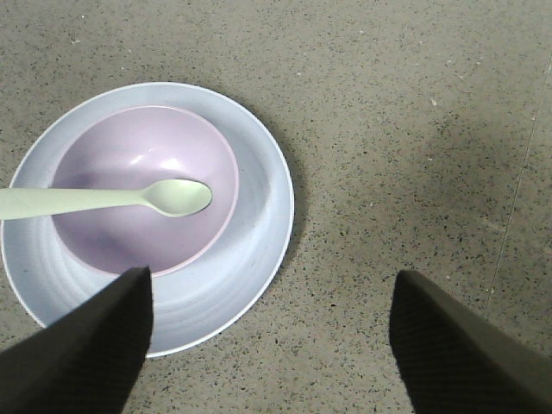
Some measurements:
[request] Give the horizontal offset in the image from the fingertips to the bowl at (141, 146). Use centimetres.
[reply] Maybe 10.7 centimetres to the left.
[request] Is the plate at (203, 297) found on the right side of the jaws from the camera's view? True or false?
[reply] False
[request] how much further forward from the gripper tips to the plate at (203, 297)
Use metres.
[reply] 0.170 metres more.
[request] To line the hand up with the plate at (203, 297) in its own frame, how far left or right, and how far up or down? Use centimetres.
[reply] Move the gripper 5.2 centimetres to the left and 11.7 centimetres down.
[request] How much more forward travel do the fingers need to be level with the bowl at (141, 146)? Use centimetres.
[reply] Approx. 23.8 centimetres.
